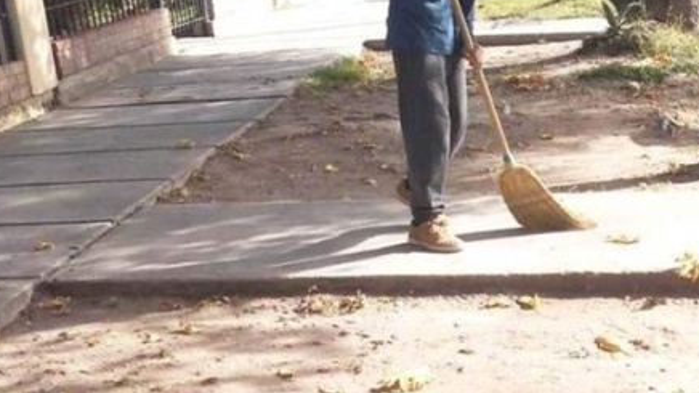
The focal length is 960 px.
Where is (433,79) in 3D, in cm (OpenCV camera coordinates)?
(34, -47, 386)

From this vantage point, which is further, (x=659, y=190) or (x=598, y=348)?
(x=659, y=190)

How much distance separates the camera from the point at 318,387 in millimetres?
3243

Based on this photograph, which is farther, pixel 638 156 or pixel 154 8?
pixel 154 8

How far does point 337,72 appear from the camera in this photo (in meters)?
7.85

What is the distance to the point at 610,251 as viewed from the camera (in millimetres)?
3886

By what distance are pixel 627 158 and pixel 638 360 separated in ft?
8.08

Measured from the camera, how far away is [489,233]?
4.26 m

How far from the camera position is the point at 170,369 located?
3460mm

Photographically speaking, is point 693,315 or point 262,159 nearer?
point 693,315

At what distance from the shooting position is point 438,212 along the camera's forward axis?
4100 mm

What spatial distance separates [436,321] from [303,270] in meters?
0.66

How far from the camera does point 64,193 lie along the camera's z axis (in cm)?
532

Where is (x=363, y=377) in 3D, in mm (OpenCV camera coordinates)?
(49, 608, 3283)

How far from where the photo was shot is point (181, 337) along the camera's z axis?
371cm

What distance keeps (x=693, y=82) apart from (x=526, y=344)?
4234 mm

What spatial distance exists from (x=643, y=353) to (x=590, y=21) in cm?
673

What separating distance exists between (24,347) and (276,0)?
8.75 m

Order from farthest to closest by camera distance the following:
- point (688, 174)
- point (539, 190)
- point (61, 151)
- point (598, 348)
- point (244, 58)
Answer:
point (244, 58), point (61, 151), point (688, 174), point (539, 190), point (598, 348)

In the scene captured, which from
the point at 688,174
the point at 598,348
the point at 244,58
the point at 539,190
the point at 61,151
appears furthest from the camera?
the point at 244,58

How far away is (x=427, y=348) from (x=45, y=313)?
162cm

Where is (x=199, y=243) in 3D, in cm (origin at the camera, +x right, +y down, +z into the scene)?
(-68, 21, 444)

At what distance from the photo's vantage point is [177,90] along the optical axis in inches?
302
